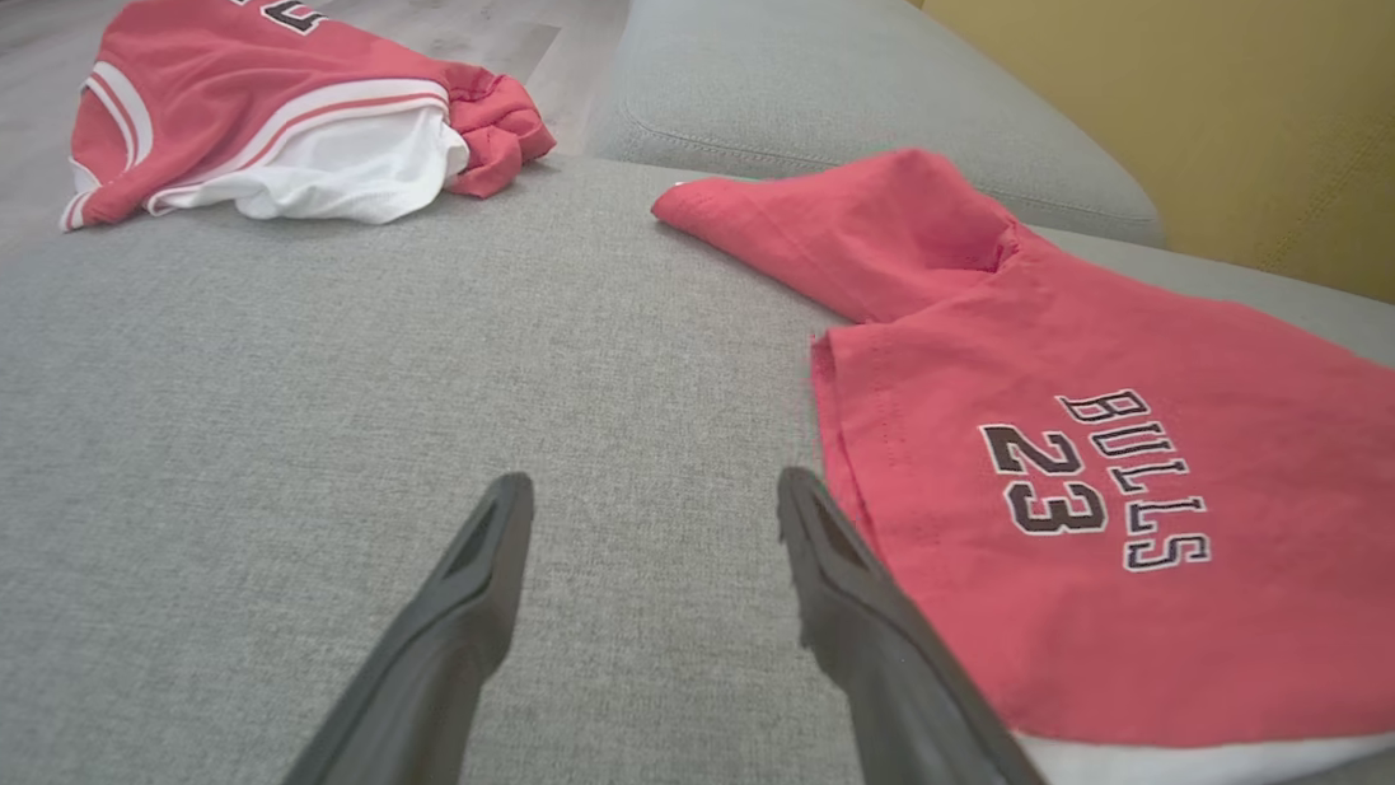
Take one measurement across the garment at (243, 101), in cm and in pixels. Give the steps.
Actual size ≈ 22.5 cm
Edge pixels: (79, 106), (526, 95)
Apparent size = √((526 − 79)² + (106 − 95)²) = 447 px
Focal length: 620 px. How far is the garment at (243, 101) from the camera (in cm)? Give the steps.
Depth = focal length × actual size / apparent size = 620 × 22.5 / 447 = 31.2 cm
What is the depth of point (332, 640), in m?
0.142
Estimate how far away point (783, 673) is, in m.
0.149
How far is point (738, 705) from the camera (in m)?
0.143
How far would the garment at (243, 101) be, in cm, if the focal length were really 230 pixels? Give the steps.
Depth = focal length × actual size / apparent size = 230 × 22.5 / 447 = 11.6 cm
